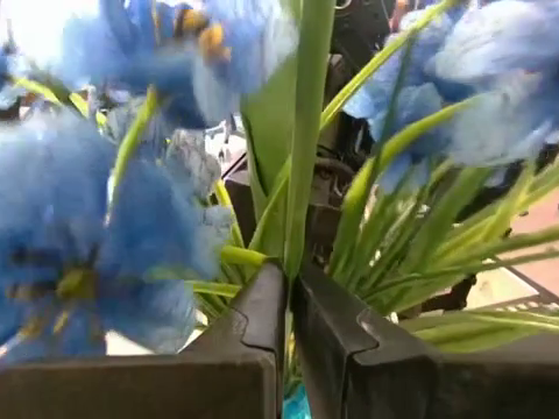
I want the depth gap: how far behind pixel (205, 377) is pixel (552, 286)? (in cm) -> 179.3
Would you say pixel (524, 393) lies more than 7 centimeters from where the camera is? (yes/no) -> No
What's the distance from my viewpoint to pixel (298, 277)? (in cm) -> 9.3
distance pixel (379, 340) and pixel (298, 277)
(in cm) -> 3.3
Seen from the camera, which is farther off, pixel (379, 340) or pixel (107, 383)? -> pixel (379, 340)
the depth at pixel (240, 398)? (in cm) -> 3.6
